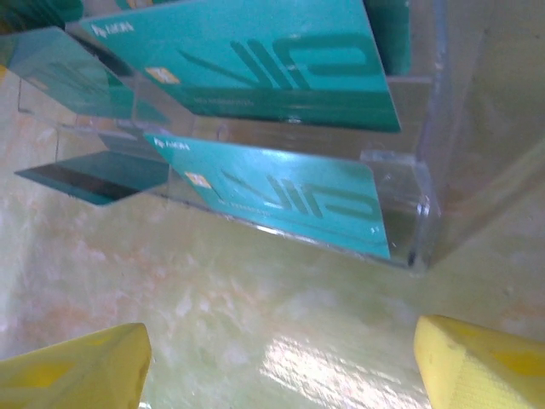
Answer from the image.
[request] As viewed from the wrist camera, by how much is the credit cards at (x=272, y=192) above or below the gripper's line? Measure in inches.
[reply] up by 1.2
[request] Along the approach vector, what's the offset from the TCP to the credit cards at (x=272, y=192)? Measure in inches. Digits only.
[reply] 1.3
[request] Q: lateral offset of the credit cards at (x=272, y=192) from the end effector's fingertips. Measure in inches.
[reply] left by 0.1
